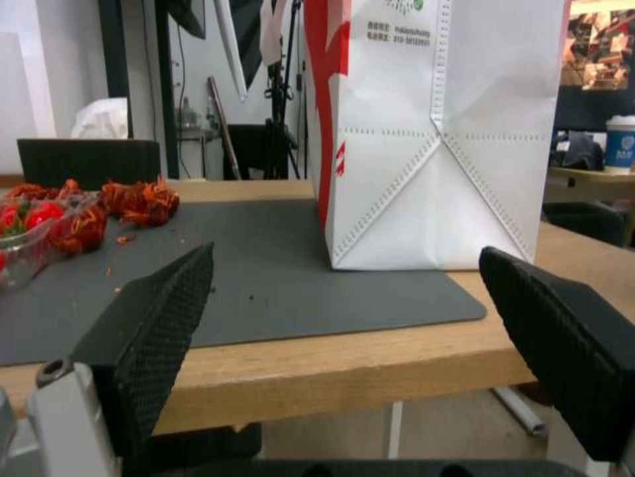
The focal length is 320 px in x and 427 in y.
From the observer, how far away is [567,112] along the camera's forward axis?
3.898 feet

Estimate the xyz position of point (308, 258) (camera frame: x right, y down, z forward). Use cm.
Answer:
(-1.0, 1.6, 32.3)

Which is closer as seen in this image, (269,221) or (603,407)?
(603,407)

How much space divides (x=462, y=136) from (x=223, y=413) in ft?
0.82

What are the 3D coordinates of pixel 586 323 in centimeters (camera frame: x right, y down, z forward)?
(6.5, 1.6, 7.7)

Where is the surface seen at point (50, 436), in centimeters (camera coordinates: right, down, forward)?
(-5.1, 2.9, 6.0)

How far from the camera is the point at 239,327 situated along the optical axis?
0.704 ft

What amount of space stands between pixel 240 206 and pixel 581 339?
500mm

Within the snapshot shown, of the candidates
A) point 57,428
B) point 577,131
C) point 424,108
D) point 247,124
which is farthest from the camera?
point 247,124

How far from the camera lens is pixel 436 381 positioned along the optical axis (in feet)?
0.62

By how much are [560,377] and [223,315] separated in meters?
0.20

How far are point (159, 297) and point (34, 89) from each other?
0.85 meters

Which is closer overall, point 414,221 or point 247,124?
point 414,221

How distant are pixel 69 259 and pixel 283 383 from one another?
0.28 meters

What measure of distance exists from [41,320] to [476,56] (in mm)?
367

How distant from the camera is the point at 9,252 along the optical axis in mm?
255

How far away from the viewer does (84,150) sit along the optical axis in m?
0.63

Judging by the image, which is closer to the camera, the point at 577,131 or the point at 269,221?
the point at 269,221

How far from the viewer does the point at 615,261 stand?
0.33 metres

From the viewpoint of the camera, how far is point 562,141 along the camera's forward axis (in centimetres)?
109.0

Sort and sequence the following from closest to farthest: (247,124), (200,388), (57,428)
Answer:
1. (57,428)
2. (200,388)
3. (247,124)

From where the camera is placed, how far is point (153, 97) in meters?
1.18

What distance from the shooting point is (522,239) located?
0.975 ft
